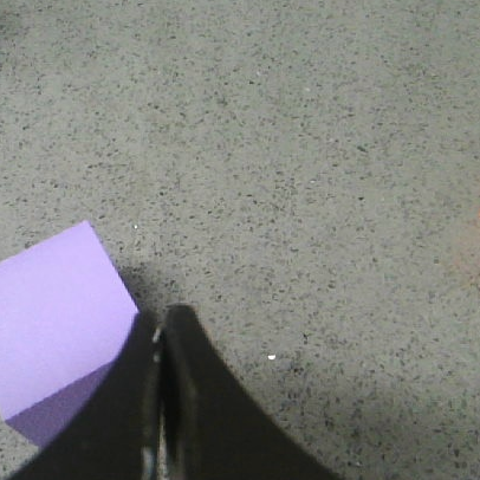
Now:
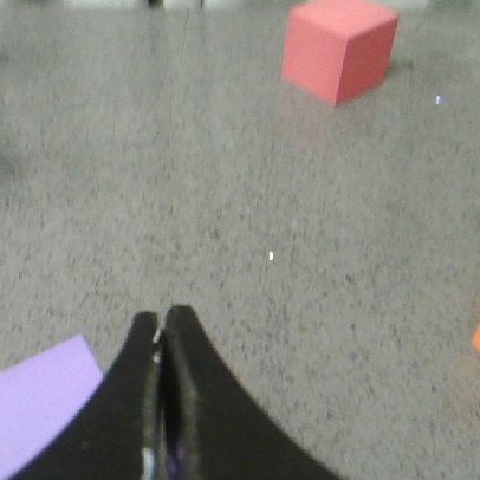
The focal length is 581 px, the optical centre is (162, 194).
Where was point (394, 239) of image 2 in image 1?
[411, 105]
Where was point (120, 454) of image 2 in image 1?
on the gripper
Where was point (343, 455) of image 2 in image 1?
[342, 322]
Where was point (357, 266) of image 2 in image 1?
[370, 135]
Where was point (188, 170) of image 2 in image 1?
[194, 27]
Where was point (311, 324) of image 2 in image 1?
[319, 196]
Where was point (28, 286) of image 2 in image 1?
[30, 157]
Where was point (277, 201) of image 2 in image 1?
[289, 63]
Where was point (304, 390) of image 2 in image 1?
[308, 262]
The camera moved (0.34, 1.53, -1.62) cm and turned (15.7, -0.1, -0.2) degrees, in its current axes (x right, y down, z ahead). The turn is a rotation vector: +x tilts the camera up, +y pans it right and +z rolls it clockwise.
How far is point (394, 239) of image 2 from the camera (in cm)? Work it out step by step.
Same point in image 1: (411, 105)
Lens distortion: small
Without the rotation = (411, 105) rotated by (-15.7, 0.1, 0.2) degrees = (411, 266)
Shift in y = 266 − 239 = 27 px
Pixels from centre = 266 − 194 = 72 px
Depth = (focal length × move down − pixels from centre × move ahead) ÷ shift = (581 × 1.53 − 72 × (-1.62)) ÷ 27 = (888.93 − (-116.64)) ÷ 27 = 1005.57 ÷ 27 = 37.2 cm
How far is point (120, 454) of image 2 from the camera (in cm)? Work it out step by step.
Same point in image 1: it moves with the camera, so can't triangulate
Depth by eye ≈ 6.8 cm
